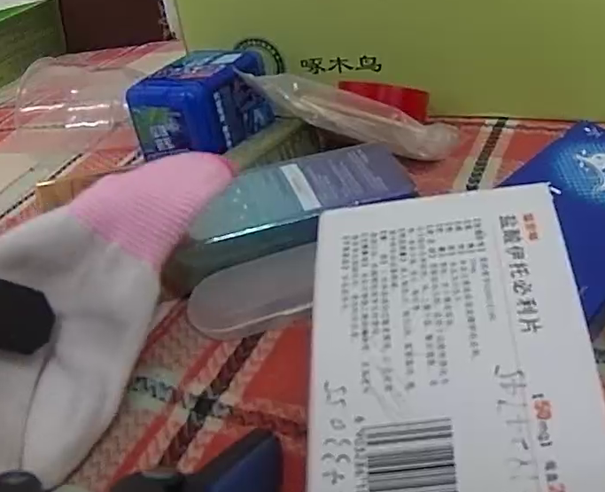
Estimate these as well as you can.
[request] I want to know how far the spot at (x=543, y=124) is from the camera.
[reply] Roughly 31.9 cm.
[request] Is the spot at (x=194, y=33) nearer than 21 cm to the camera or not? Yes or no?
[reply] no
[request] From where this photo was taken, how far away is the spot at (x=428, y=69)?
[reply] It's about 33.0 cm away.
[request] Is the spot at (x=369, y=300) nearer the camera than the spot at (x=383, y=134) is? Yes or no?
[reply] yes
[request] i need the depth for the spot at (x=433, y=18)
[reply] Estimated at 31.3 cm.
